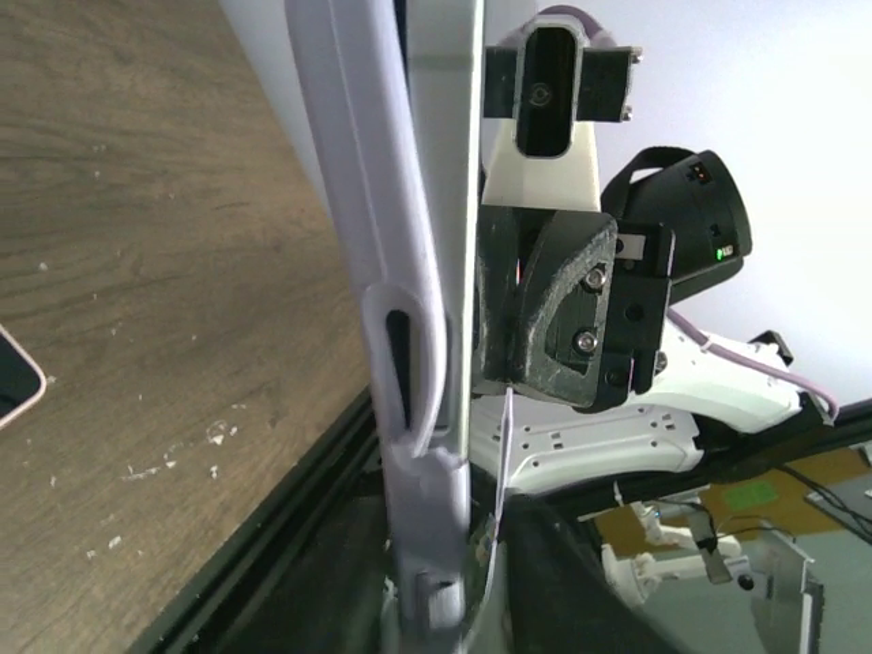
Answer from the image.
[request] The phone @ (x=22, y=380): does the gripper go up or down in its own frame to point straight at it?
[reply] It's down.
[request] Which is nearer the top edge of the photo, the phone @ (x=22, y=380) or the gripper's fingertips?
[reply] The phone @ (x=22, y=380) is closer to the top edge than the gripper's fingertips.
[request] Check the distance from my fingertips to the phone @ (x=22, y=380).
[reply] That's about 12.1 in.
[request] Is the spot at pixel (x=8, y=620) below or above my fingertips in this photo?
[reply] The spot at pixel (x=8, y=620) appears below the fingertips in the photo.
